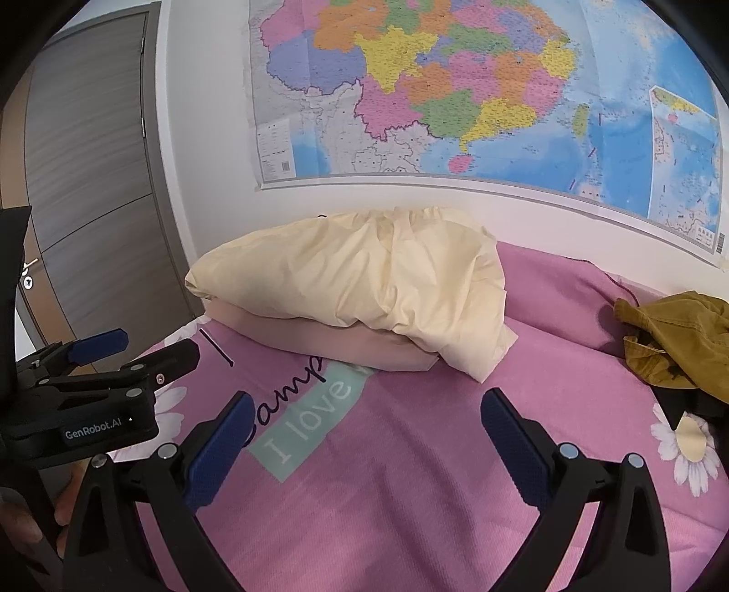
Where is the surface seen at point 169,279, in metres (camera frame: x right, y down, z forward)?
(-0.900, -0.171, 1.046)

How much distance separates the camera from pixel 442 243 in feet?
0.855

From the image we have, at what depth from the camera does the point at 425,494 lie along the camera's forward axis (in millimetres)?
163

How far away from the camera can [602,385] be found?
0.673 ft

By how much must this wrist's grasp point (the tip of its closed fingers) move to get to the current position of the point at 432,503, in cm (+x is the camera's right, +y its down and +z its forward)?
(4.4, 9.1, 2.7)

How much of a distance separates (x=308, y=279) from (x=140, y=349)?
1268mm

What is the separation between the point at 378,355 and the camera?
264 millimetres

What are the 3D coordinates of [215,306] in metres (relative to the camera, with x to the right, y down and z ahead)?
(-0.219, -0.015, 0.367)

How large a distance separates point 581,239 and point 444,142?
232 mm

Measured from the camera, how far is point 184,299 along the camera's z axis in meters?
1.138

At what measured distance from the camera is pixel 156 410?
0.233m

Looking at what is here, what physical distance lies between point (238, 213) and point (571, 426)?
88.2 cm

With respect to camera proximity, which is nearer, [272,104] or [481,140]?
[481,140]

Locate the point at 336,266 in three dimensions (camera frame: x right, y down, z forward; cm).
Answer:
(-2.7, -4.5, 24.8)

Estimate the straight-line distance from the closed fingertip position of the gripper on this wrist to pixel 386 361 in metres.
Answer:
0.134

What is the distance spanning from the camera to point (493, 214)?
0.345 m

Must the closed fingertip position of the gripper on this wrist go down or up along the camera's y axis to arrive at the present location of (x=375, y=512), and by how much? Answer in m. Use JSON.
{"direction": "down", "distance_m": 0.095}

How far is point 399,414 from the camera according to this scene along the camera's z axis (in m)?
0.223

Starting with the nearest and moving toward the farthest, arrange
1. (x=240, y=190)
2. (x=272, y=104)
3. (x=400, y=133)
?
(x=400, y=133)
(x=272, y=104)
(x=240, y=190)

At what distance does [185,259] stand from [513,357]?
1321mm

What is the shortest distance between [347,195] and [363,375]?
0.353m

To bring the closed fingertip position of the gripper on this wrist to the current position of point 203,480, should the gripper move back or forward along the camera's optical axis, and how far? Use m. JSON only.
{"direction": "back", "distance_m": 0.068}

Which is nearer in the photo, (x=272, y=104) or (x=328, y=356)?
(x=328, y=356)

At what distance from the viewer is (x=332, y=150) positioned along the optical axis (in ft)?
1.453

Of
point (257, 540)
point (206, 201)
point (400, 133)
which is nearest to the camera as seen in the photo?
point (257, 540)

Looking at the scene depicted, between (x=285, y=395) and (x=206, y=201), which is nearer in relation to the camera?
(x=285, y=395)

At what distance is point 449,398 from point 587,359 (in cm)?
17.3
